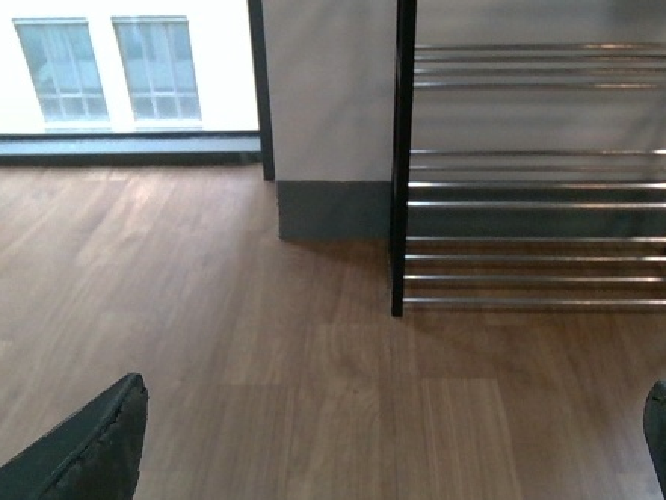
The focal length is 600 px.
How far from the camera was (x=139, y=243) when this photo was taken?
1.151m

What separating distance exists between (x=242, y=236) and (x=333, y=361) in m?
0.414

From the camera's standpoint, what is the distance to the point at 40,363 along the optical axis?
0.860 meters

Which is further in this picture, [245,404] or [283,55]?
[283,55]

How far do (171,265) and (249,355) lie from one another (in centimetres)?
30.6

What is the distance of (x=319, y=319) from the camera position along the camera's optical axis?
0.923 metres

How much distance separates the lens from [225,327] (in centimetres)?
91.6

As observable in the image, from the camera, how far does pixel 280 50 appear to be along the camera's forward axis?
0.959 meters

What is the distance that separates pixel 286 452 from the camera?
71.5cm

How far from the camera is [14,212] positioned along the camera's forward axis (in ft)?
4.231

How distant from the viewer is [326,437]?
0.729 m

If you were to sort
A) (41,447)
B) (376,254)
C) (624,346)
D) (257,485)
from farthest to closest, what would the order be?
1. (376,254)
2. (624,346)
3. (257,485)
4. (41,447)

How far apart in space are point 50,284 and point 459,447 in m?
0.737

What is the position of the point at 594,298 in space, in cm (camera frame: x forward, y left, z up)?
(93.8, -41.4, -7.7)

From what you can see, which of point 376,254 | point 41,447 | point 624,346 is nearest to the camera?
point 41,447

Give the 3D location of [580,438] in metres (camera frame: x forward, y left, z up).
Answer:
(0.711, -0.299, -0.228)

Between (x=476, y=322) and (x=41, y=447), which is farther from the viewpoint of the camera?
(x=476, y=322)

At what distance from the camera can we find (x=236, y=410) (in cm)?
77.1

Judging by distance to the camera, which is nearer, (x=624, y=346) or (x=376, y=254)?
(x=624, y=346)

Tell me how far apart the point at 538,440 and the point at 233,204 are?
31.79 inches

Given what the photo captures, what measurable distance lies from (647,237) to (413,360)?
21.51 inches

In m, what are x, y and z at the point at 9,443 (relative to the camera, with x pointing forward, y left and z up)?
(0.738, 0.396, -0.237)

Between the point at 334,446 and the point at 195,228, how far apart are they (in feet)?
2.032
